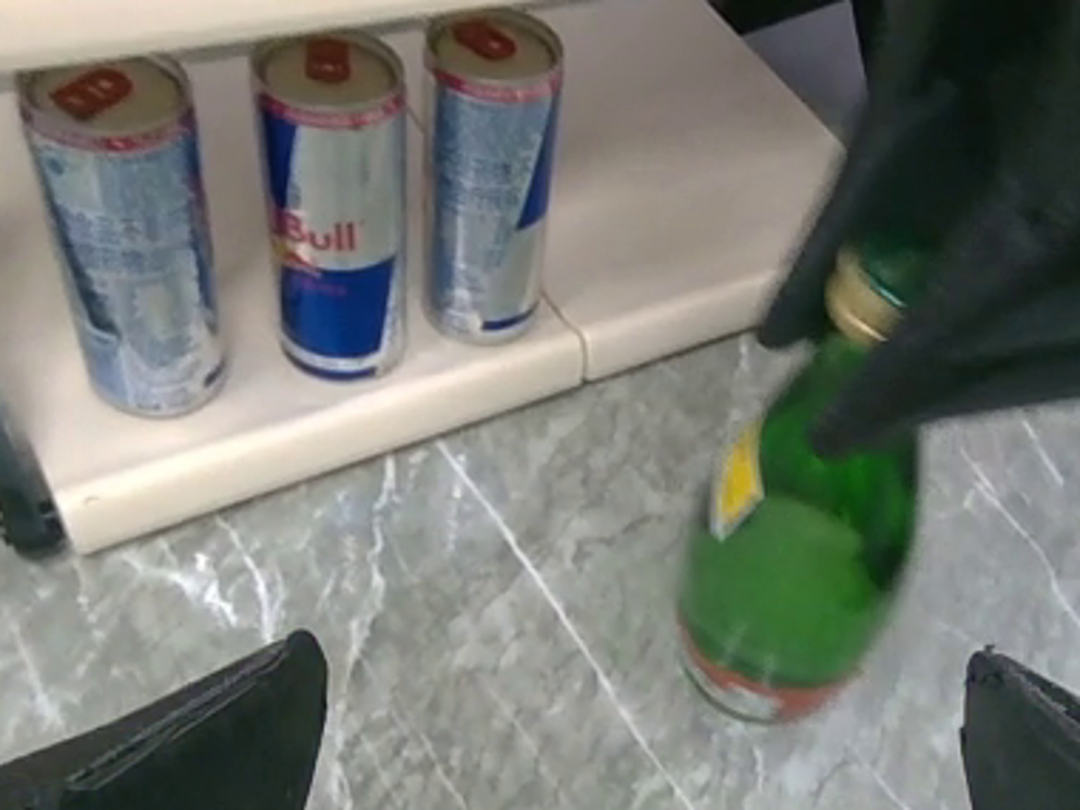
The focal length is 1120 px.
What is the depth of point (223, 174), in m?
0.524
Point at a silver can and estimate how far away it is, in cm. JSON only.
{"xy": [109, 129], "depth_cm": 34.2}
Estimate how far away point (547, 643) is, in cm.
45.5
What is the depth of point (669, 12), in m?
0.692
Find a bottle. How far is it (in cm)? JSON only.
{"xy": [797, 547], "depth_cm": 29.5}
